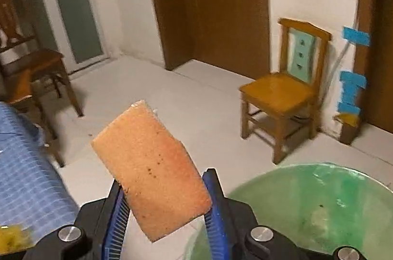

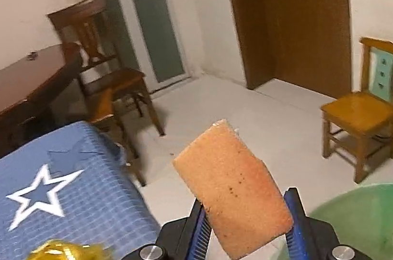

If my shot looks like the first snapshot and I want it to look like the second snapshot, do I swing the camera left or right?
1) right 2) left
2)
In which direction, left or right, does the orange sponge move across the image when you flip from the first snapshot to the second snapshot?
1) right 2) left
1)
